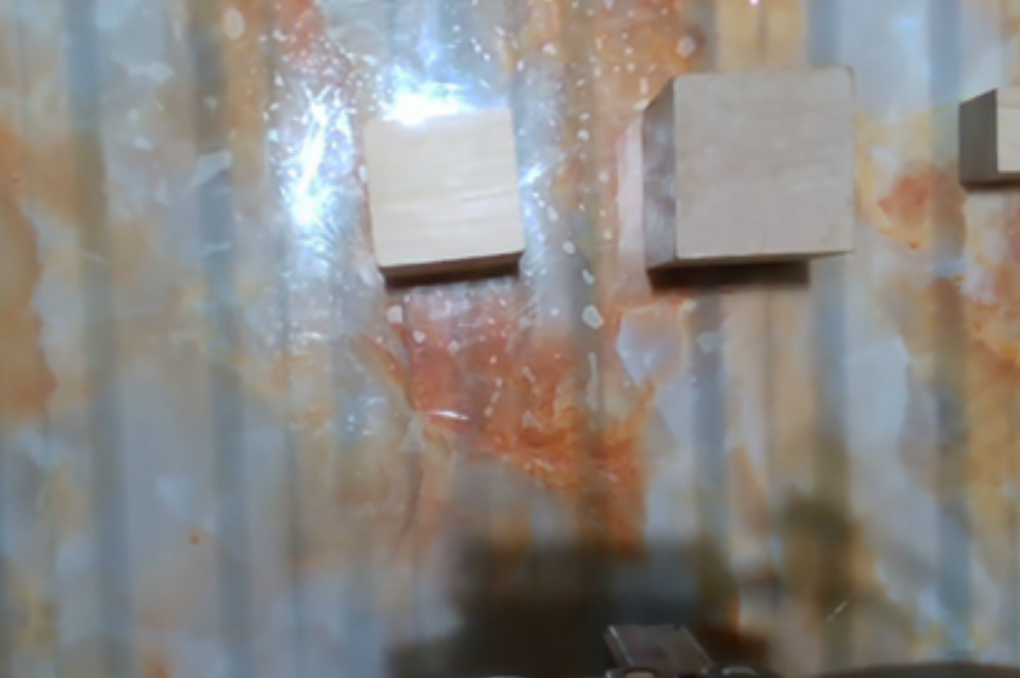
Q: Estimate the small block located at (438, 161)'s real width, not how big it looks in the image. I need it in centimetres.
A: 4.8cm wide.
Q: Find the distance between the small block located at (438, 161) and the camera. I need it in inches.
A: 14.7in from the camera.
